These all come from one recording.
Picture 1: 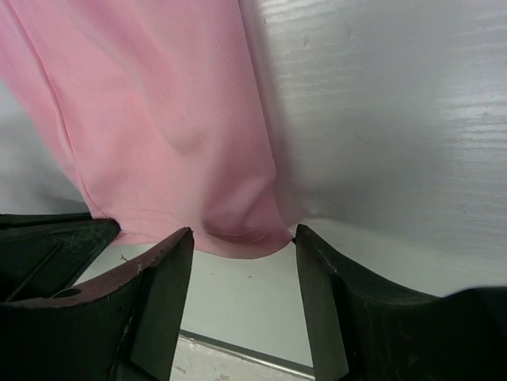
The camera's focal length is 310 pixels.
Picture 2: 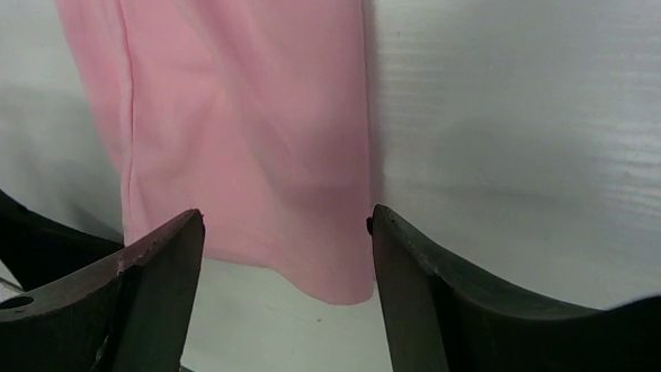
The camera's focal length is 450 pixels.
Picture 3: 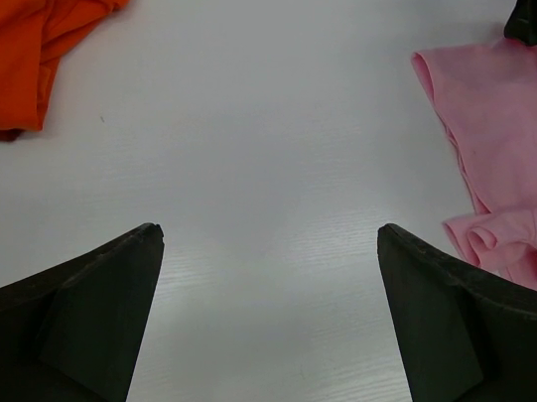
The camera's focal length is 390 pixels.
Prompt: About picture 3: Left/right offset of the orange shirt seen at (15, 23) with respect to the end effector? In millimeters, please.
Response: left 225

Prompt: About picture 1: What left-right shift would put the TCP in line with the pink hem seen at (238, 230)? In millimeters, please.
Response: left 4

